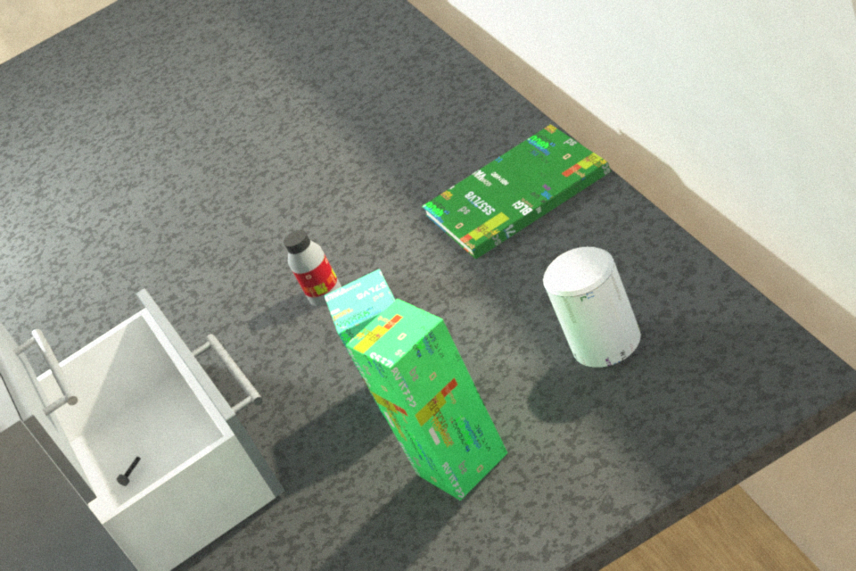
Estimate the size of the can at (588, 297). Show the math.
True size ~ 12.6 cm
Edges: (569, 250), (616, 363)
Apparent size = sqrt((616 - 569)**2 + (363 - 250)**2) = 122 px
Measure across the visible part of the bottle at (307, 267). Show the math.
True size ~ 4.2 cm
Edges: (295, 275), (326, 258)
Apparent size = sqrt((326 - 295)**2 + (275 - 258)**2) = 35 px
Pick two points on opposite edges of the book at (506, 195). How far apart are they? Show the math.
True size ~ 20.6 cm
Edges: (447, 233), (584, 146)
Apparent size = sqrt((584 - 447)**2 + (233 - 146)**2) = 162 px
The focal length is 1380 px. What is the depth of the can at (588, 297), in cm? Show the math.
Depth = focal length * true size / apparent size = 1380 * 12.6 / 122 = 142.5 cm
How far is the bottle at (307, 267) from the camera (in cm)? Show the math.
Depth = focal length * true size / apparent size = 1380 * 4.2 / 35 = 165.6 cm
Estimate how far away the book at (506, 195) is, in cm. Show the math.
Depth = focal length * true size / apparent size = 1380 * 20.6 / 162 = 175.5 cm
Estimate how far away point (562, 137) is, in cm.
175.7
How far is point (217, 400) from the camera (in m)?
1.42
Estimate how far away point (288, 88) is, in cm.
217.5
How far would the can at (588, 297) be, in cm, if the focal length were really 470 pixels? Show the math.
Depth = focal length * true size / apparent size = 470 * 12.6 / 122 = 48.5 cm
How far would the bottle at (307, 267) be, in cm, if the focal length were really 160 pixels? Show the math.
Depth = focal length * true size / apparent size = 160 * 4.2 / 35 = 19.2 cm
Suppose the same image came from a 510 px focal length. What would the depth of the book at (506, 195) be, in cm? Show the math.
Depth = focal length * true size / apparent size = 510 * 20.6 / 162 = 64.9 cm
